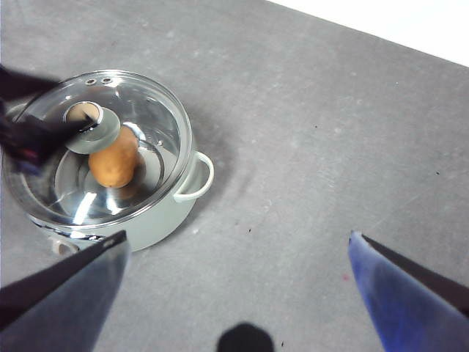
<question>Which direction in the picture, left or right, would the potato travel if it were pushed directly away from the gripper?
1. right 2. left</question>
<answer>2</answer>
<question>With y measured upward from the image's bottom edge, is the y of the lid greater than the y of the potato?
1. no 2. yes</question>
<answer>2</answer>
<question>If the gripper shifted slightly right, as seen from its camera, would its distance to the potato become smaller or larger?
1. larger 2. smaller</question>
<answer>1</answer>
<question>If you index the photo as a matrix with rows counted from the top, does the potato sit in an earlier row than the lid?
1. yes 2. no</question>
<answer>2</answer>
<question>If someone looks at a mirrored copy of this photo, which side, right or left, should they search for the lid?
1. left 2. right</question>
<answer>2</answer>
